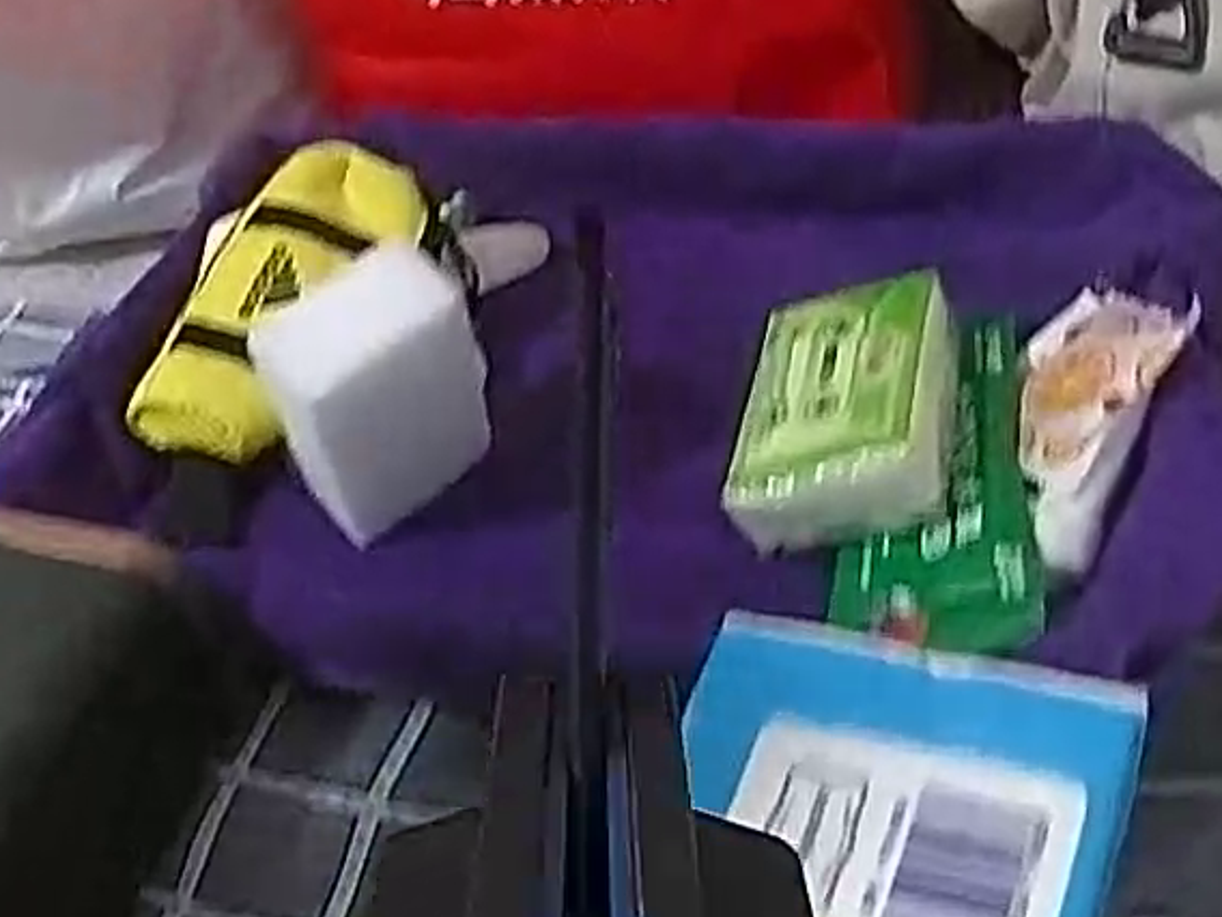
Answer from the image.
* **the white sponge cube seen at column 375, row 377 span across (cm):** 5.5
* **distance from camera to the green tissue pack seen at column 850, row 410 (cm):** 32.7
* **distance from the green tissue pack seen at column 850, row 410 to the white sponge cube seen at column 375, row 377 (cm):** 11.8
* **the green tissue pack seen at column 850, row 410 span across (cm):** 5.8
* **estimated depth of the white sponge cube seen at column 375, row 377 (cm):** 32.6
